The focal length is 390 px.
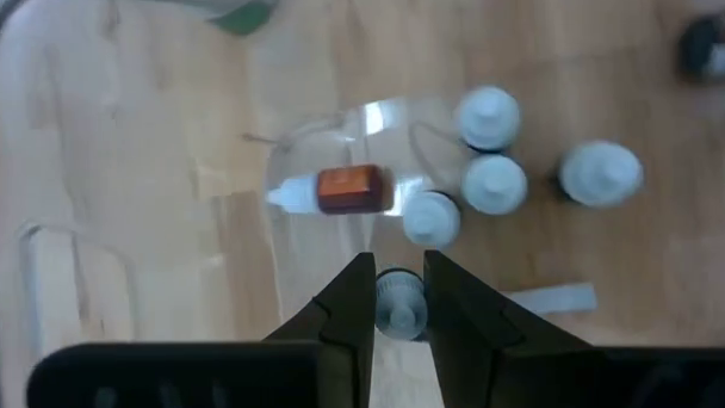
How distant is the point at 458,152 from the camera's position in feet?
0.51

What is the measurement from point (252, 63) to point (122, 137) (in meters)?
0.09

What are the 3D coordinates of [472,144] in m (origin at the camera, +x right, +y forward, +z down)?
(0.035, 0.121, -0.019)

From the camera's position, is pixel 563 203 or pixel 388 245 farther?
pixel 388 245

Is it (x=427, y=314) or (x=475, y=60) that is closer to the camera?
(x=427, y=314)

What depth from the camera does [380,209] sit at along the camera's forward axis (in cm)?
15.7

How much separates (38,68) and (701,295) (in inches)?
13.63

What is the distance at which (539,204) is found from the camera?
145 mm

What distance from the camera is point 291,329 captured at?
6.4 cm

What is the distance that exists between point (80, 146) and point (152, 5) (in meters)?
0.09

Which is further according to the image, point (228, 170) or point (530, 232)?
point (228, 170)

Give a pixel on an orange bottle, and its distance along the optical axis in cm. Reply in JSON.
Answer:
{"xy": [341, 190], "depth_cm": 15.4}

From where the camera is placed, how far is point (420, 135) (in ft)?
0.52

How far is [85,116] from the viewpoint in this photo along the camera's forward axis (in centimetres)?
22.1

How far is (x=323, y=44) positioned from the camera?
17.4 cm

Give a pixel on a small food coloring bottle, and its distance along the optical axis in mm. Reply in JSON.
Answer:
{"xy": [401, 307], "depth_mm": 94}

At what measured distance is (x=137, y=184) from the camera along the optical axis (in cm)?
20.8

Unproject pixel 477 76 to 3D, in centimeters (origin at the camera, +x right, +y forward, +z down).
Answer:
(4.6, 15.2, -5.0)

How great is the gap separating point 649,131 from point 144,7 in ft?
0.80
